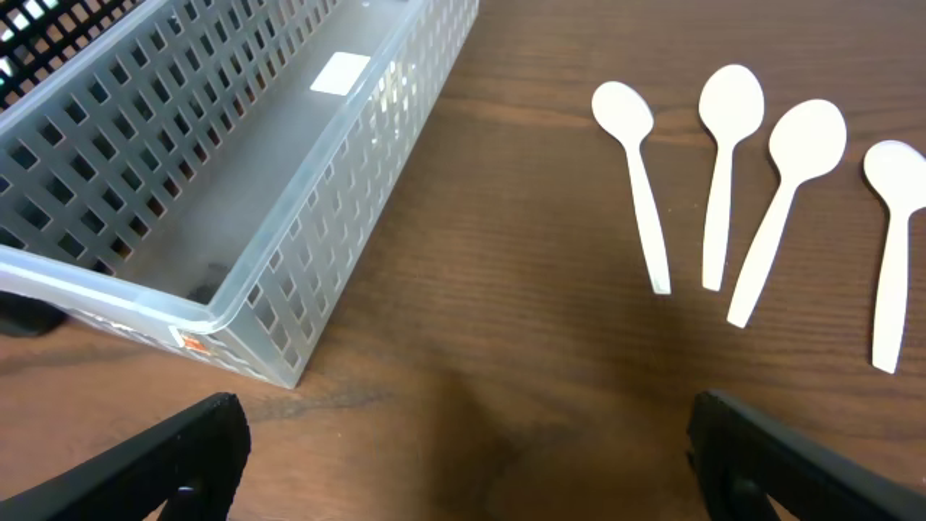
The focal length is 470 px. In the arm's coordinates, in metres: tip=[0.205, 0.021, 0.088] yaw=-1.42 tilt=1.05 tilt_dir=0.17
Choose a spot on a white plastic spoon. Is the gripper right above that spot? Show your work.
White plastic spoon: pixel (894, 164)
Where the gripper would land: (465, 507)
Error right in the picture ≈ 0.250 m
Error up in the picture ≈ 0.179 m
Picture right, in the arm's axes = (cos(yaw), sin(yaw)) = (cos(-1.42), sin(-1.42)) = (0.150, -0.989)
Picture up, in the arm's axes = (-sin(yaw), cos(yaw)) = (0.989, 0.150)
Move = error right × picture right + error up × picture up = 0.250 × (0.150, -0.989) + 0.179 × (0.989, 0.150) = (0.215, -0.220) m
Goal = tip + move = (0.205, 0.021) + (0.215, -0.220) = (0.420, -0.199) m
Distance to move = √(0.215² + (-0.220)²) = 0.308 m
Lined up (within 0.02 m)? 0.308 ≥ 0.02, so no
